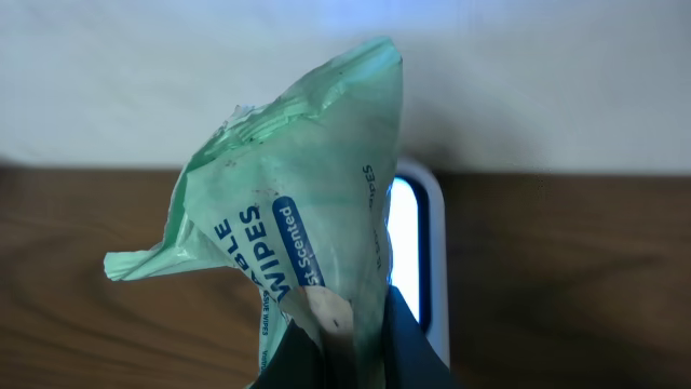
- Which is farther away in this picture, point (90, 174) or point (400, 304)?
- Point (90, 174)
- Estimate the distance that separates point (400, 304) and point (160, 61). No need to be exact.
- Approx. 23 cm
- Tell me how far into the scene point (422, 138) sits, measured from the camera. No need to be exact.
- Approx. 26 cm
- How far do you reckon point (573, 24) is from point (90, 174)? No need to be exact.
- Approx. 39 cm
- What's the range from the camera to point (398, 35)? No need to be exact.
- Approx. 19 cm
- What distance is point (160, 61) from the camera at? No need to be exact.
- Approx. 23 cm
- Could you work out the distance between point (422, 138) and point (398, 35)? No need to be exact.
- Approx. 9 cm
